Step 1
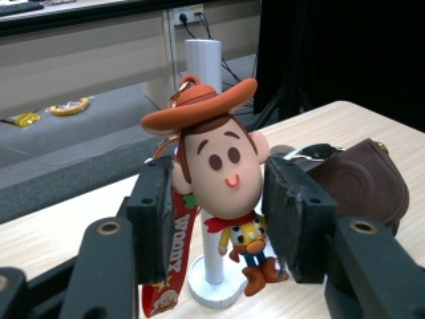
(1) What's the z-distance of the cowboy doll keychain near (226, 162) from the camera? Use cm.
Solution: 9.4
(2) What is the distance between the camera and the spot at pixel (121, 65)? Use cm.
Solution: 131.1
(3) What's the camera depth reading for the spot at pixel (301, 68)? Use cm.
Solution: 135.6
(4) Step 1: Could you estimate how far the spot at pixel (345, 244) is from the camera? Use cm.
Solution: 6.6
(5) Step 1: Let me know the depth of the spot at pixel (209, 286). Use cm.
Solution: 29.7
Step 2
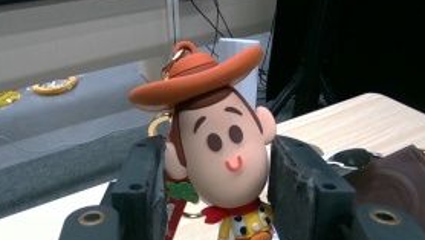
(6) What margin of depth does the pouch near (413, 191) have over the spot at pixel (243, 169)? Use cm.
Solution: 19.4
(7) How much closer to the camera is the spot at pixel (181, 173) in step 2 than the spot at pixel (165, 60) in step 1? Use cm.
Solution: 131.9
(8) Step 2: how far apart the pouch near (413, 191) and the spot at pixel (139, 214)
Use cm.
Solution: 28.9
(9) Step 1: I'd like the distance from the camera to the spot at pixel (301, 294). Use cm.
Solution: 30.8
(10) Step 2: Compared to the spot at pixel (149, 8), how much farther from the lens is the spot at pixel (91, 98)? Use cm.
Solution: 44.5
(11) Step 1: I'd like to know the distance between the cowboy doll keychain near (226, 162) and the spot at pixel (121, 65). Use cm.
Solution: 136.1
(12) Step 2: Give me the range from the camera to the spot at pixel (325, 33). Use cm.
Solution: 134.1
